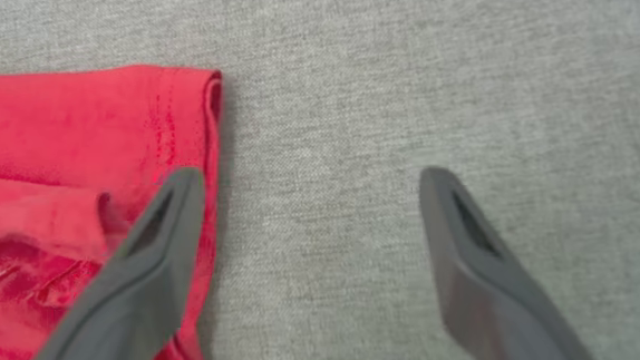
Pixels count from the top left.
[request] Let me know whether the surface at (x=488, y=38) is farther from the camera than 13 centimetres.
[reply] yes
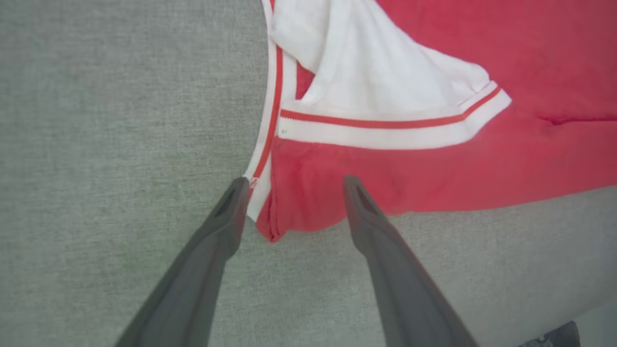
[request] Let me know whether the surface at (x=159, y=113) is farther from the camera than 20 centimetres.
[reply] no
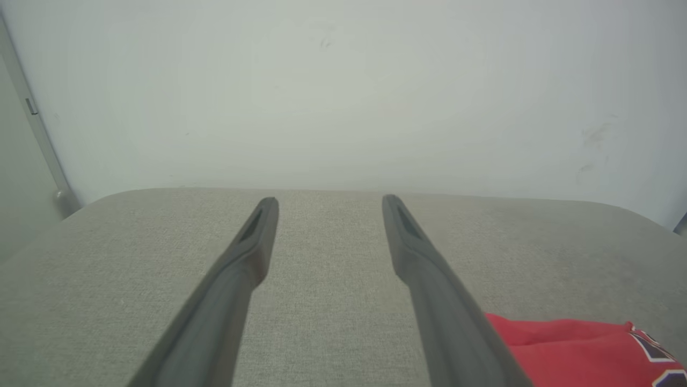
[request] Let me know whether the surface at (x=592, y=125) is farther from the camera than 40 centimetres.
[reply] yes
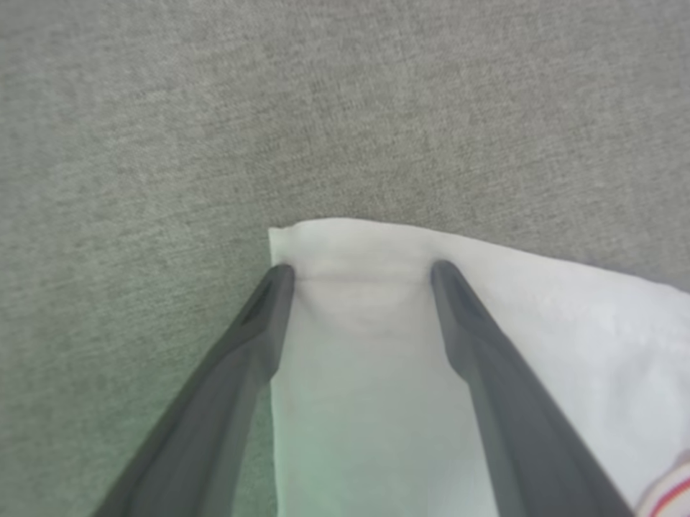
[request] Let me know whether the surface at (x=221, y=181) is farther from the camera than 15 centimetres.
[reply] no
